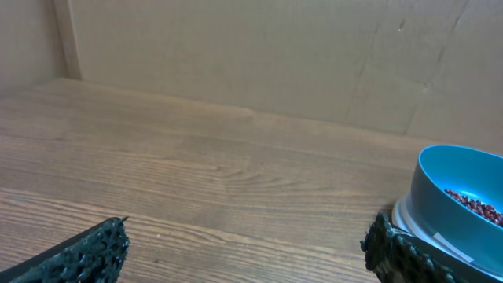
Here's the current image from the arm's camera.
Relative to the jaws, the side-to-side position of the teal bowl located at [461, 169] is 283 millimeters to the right.
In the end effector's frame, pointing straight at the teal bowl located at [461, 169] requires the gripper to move down.
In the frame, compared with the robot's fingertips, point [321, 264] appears lower.
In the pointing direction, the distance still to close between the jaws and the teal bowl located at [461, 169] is 220 millimeters.
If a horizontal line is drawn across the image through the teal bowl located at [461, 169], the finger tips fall below it.
